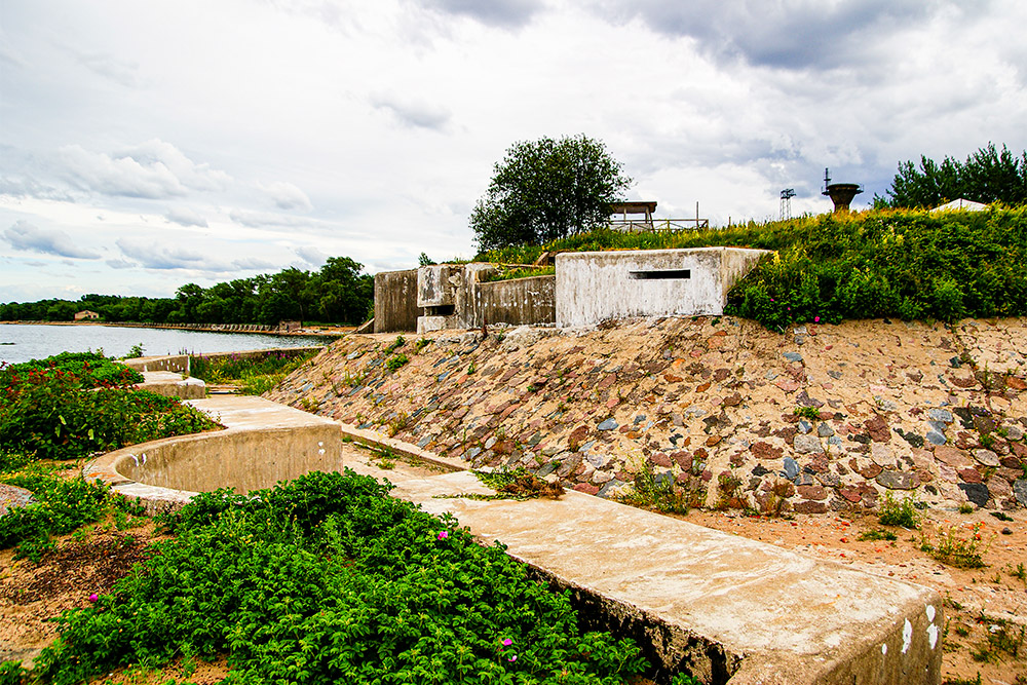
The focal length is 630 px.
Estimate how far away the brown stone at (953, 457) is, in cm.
569.9
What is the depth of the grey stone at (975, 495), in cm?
535.5
